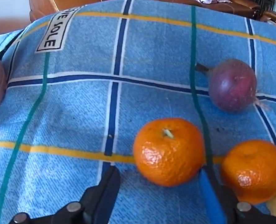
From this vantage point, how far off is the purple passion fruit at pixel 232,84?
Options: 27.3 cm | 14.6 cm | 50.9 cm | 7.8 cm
14.6 cm
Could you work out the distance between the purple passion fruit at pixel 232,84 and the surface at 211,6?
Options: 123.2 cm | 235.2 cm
235.2 cm
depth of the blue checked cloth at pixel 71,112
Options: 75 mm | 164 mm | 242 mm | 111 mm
164 mm
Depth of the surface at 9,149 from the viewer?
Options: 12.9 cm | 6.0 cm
12.9 cm
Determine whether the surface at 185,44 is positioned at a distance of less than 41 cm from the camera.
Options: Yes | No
Yes
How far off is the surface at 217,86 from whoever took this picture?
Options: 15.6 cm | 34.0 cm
15.6 cm
